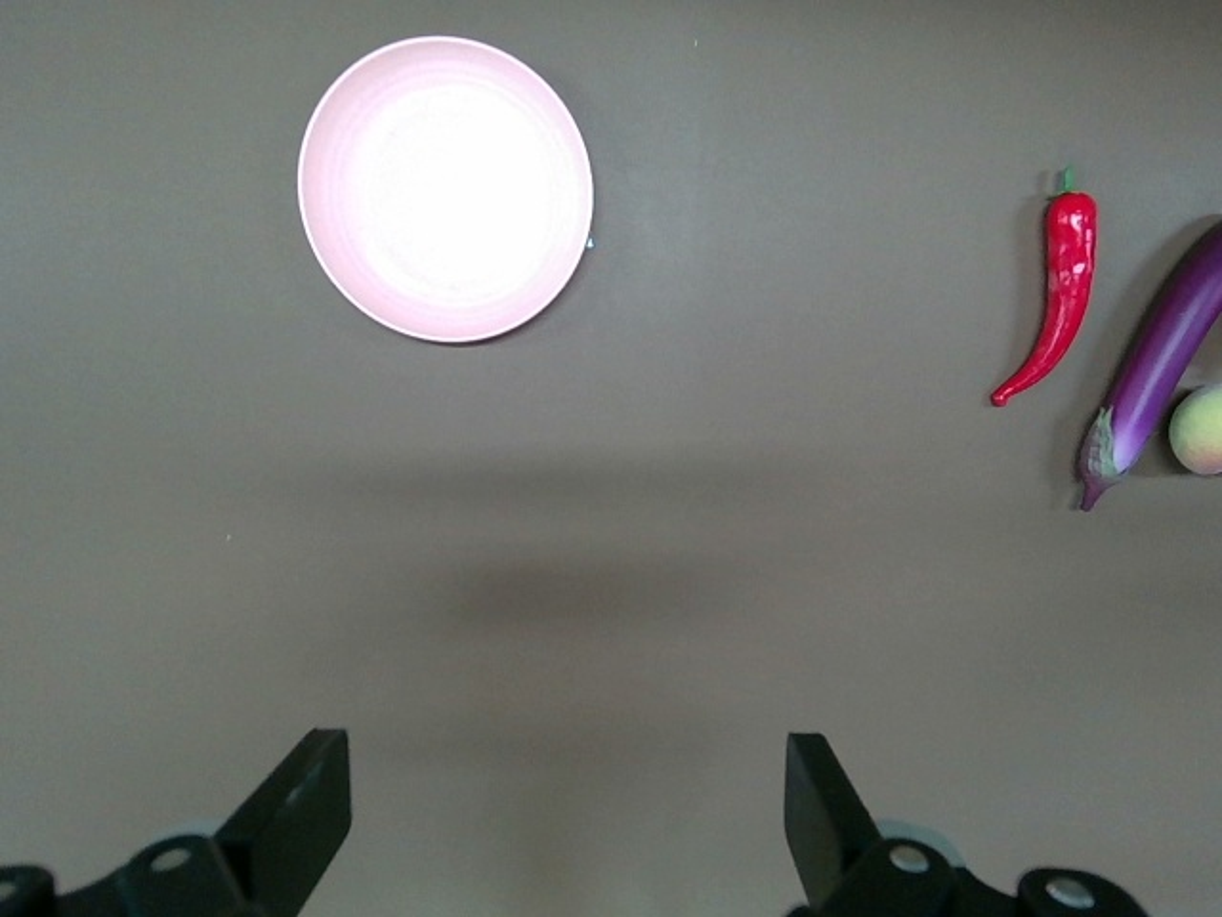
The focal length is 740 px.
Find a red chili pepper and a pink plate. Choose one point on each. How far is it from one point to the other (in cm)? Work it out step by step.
Red chili pepper: pixel (1072, 218), depth: about 52.2 cm
Pink plate: pixel (447, 186), depth: about 51.2 cm
Gap across the image: about 44.2 cm
Depth gap = 52.2 - 51.2 = 1.0 cm
Straight-line distance = sqrt(gap across the image^2 + depth gap^2) = sqrt(44.2^2 + 1.0^2) = 44.2 cm
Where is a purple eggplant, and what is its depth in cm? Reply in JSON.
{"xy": [1186, 310], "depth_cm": 53.9}
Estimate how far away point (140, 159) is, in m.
0.50
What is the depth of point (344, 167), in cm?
50.1
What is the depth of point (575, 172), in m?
0.51
